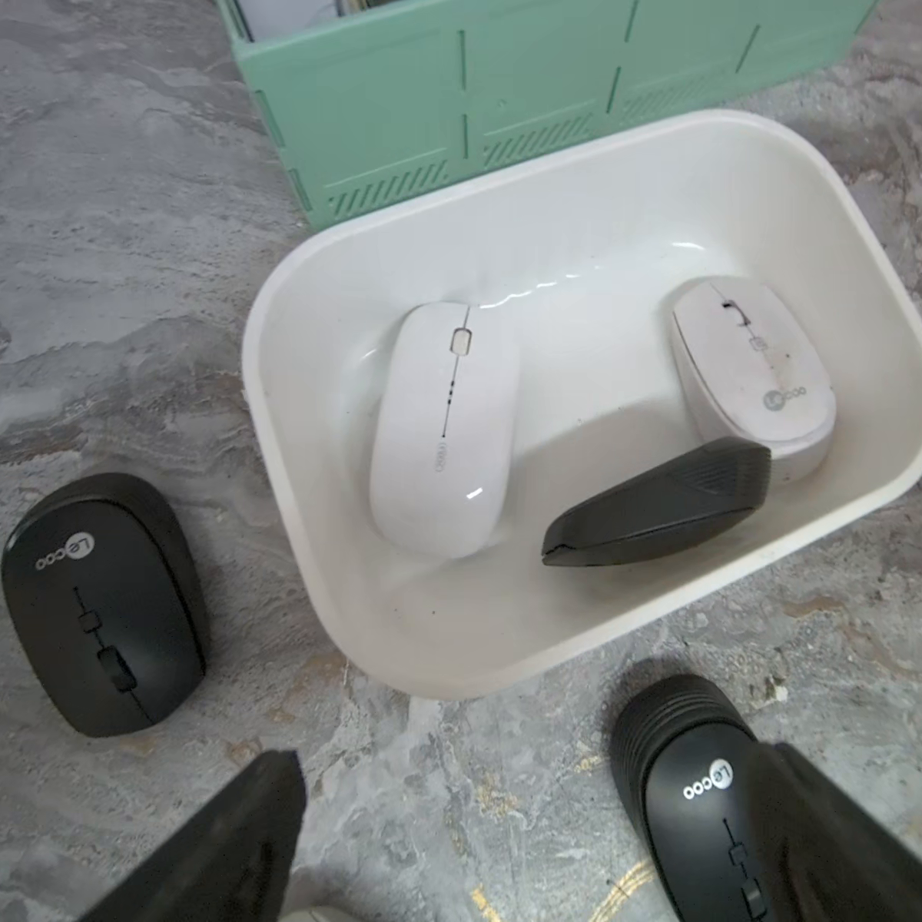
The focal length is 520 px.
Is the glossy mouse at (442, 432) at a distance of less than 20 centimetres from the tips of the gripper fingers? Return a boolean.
true
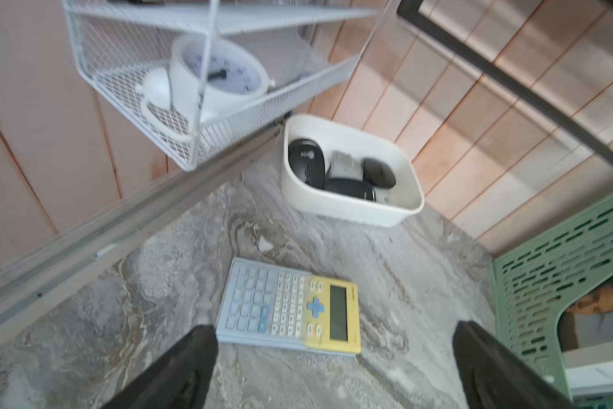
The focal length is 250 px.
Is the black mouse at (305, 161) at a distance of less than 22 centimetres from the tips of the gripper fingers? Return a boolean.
false
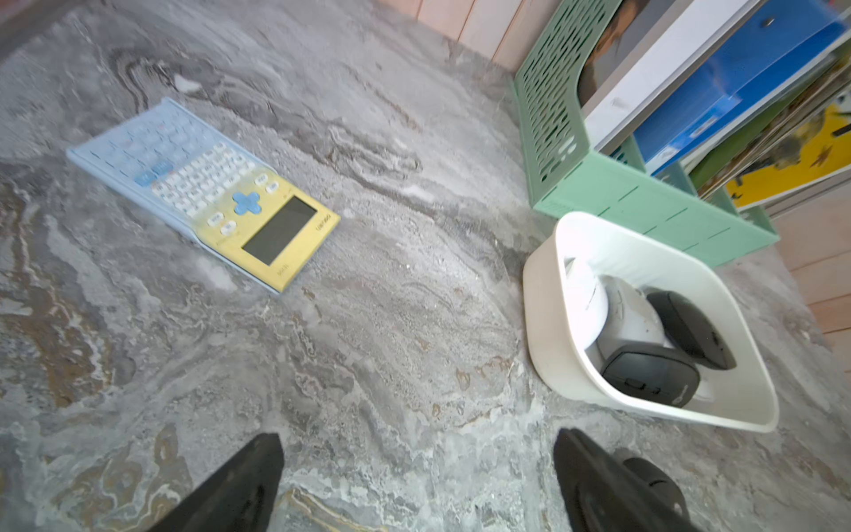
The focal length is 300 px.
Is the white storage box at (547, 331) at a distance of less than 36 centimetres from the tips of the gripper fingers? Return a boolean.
true
